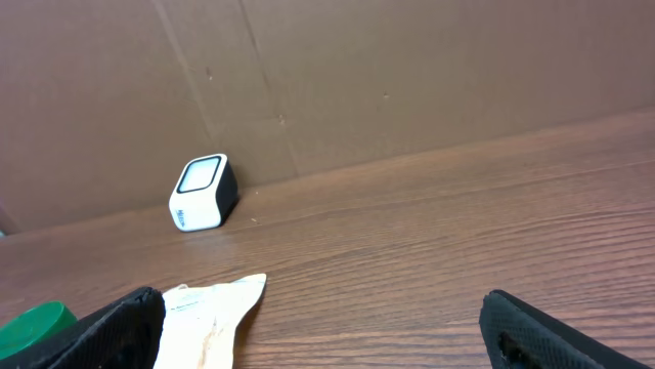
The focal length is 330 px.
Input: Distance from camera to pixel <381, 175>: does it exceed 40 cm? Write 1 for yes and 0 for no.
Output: 1
